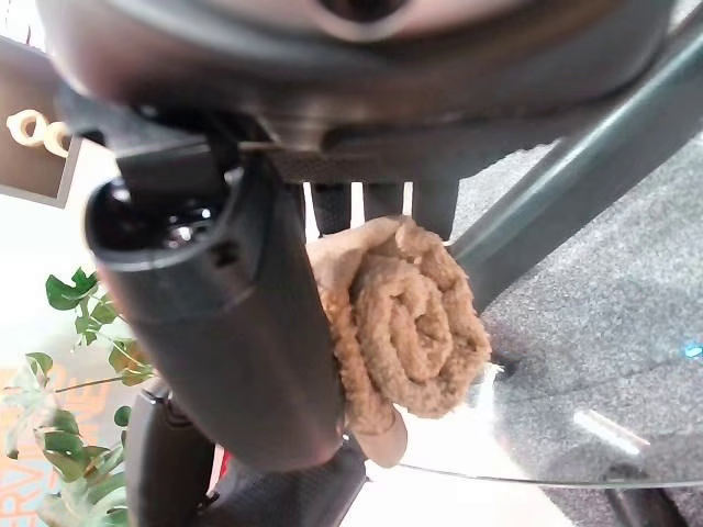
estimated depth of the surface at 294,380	8.0 cm
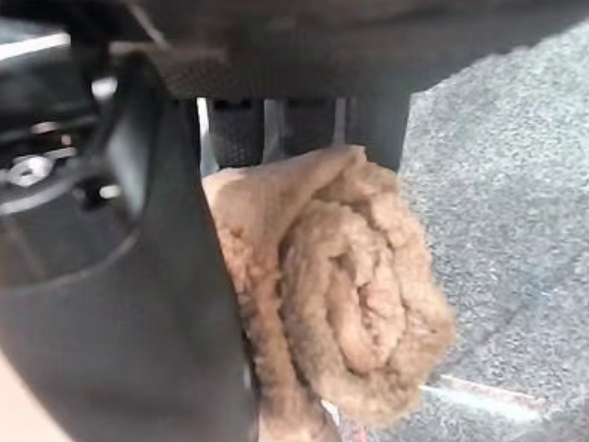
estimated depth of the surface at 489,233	47.1 cm
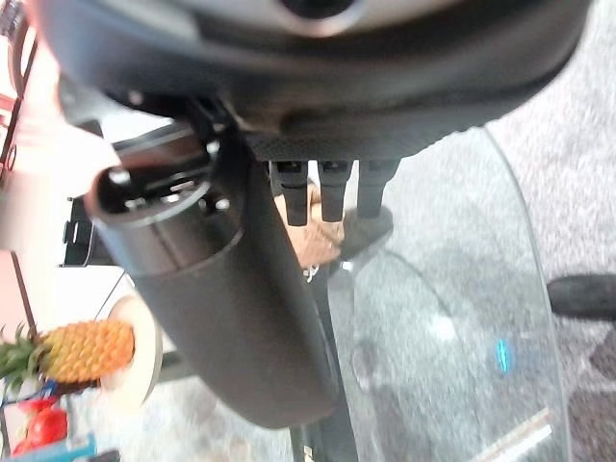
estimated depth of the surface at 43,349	44.8 cm
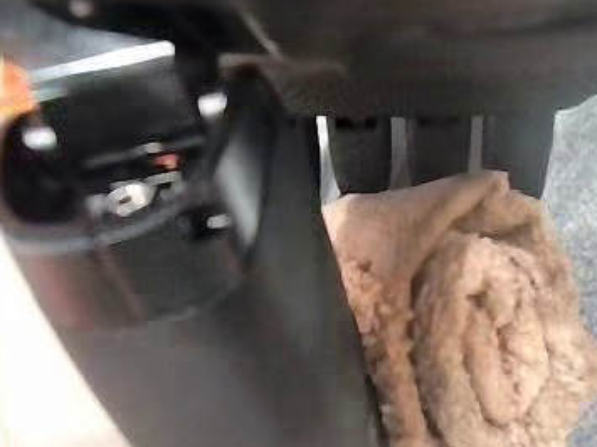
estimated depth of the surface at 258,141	6.3 cm
